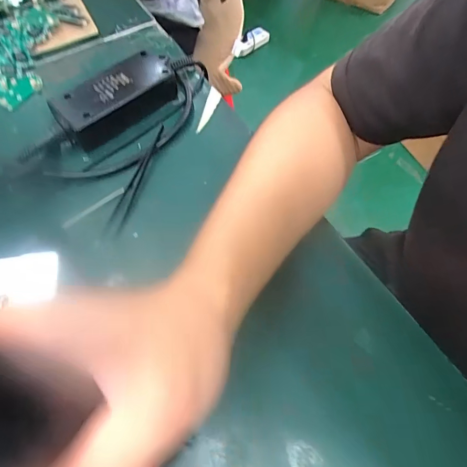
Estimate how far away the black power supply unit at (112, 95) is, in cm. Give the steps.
Edges: (63, 129), (173, 70)
Real span ≈ 12.3 cm
Span in pixels = √((173 − 63)² + (129 − 70)²) = 125 px
Focal length ≈ 360 px
Depth = focal length × real span / span in pixels = 360 × 12.3 / 125 = 35.4 cm
